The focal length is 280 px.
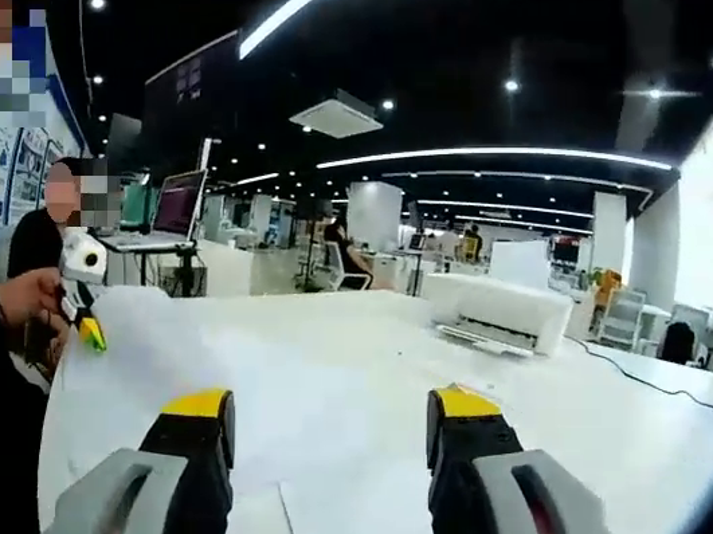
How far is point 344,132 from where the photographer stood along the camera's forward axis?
368.8 centimetres

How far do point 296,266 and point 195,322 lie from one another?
4.885 m

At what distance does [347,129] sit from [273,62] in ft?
4.800

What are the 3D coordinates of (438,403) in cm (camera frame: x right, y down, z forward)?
(3.1, 4.9, 9.1)

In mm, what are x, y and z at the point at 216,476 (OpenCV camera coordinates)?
(-40, 63, 59)

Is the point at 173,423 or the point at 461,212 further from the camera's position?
the point at 461,212

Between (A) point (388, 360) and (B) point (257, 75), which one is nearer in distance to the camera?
(A) point (388, 360)

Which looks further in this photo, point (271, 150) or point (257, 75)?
point (271, 150)

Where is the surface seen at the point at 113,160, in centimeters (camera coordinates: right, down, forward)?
(-139.5, -63.4, 109.9)

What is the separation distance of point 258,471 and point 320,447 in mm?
74

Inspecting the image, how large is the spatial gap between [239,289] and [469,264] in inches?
178.28

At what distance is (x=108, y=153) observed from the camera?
3.471ft

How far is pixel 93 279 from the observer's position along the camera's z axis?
28.6 cm

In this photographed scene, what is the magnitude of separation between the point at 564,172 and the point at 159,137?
5.738 m

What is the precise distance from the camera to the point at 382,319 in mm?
800

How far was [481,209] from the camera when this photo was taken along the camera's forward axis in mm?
5245

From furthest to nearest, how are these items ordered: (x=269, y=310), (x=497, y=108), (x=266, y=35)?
(x=497, y=108) → (x=266, y=35) → (x=269, y=310)

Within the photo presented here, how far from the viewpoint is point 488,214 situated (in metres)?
5.213

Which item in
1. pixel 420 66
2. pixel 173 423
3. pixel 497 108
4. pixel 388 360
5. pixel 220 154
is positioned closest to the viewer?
pixel 173 423

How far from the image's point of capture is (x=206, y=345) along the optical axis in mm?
436

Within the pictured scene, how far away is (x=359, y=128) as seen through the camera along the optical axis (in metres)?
3.520

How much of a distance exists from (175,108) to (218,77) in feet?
0.800

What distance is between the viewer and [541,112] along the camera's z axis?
251.6 cm
